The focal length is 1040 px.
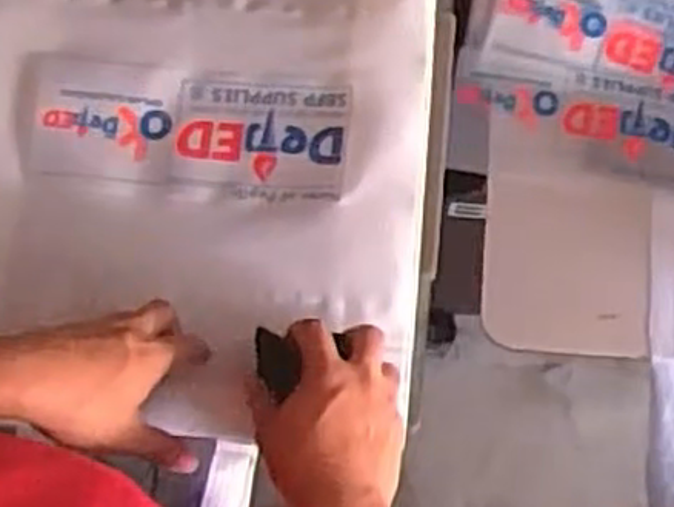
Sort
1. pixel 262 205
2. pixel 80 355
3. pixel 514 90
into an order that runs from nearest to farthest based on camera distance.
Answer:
pixel 80 355
pixel 262 205
pixel 514 90

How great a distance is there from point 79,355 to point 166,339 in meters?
0.083

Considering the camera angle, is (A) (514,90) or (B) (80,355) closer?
(B) (80,355)

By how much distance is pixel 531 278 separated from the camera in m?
0.873

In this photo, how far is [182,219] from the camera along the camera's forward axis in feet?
2.499

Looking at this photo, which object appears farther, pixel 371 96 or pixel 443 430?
pixel 443 430

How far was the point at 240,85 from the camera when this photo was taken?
0.799 m

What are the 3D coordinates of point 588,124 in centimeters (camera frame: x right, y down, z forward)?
(22.4, -11.5, 91.6)

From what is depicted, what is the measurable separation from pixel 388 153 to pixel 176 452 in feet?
0.846

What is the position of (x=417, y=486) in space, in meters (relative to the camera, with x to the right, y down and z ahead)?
(0.120, 0.346, 1.549)

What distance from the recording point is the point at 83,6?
0.834m

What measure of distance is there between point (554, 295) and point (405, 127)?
21.1 cm

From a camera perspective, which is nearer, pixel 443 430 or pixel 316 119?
pixel 316 119

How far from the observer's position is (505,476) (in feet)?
5.067

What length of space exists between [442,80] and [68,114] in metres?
0.283

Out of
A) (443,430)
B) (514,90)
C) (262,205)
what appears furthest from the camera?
(443,430)

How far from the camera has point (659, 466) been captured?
100.8 cm

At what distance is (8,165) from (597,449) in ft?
3.455

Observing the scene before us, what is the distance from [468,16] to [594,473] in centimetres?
82.4

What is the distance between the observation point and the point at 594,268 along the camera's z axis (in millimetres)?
871

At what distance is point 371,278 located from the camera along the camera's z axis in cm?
73.1

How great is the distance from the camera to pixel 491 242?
877 millimetres

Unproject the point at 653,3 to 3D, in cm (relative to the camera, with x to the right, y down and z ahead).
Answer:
(29.0, -22.9, 94.3)
